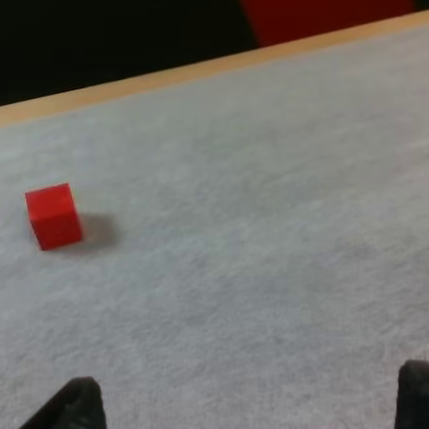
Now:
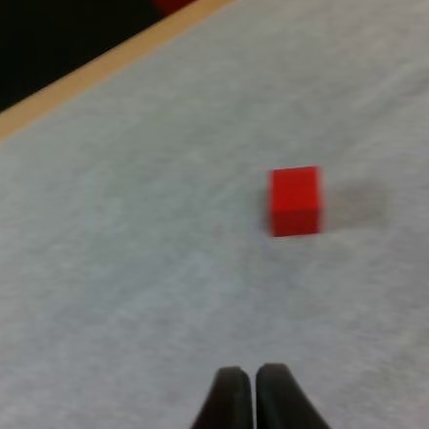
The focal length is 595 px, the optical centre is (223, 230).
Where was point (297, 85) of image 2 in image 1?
[371, 111]
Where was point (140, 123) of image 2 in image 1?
[229, 107]
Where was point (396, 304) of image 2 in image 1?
[400, 293]
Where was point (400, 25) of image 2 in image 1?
out of view
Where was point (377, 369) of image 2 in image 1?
[366, 337]
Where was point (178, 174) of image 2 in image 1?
[247, 151]
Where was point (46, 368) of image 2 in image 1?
[90, 261]
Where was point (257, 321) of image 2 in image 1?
[275, 274]
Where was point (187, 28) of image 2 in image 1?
[292, 48]
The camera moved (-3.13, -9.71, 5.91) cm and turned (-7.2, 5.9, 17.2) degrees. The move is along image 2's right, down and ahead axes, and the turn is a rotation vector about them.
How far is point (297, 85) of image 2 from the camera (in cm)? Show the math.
In image 1: (371, 111)
Lens distortion: small
Corrected for the turn = (371, 111) rotated by (7.2, -5.9, -17.2) degrees = (259, 4)
Parallax in y = 4 - 85 = -81 px
Pixels from centre = 4 - 230 = -226 px
Depth = (focal length * move down - pixels from centre * move ahead) / parallax = (595 * (-9.71) - (-226) * 5.91) / (-81) = (-5777.45 - (-1335.66)) / (-81) = -4441.79 / (-81) = 54.8 cm
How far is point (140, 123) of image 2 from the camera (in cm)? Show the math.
In image 1: (229, 107)
Lens distortion: small
Corrected for the turn = (229, 107) rotated by (7.2, -5.9, -17.2) degrees = (118, 40)
Parallax in y = 40 - 123 = -83 px
Pixels from centre = 40 - 230 = -190 px
Depth = (focal length * move down - pixels from centre * move ahead) / parallax = (595 * (-9.71) - (-190) * 5.91) / (-83) = (-5777.45 - (-1122.9)) / (-83) = -4654.55 / (-83) = 56.1 cm
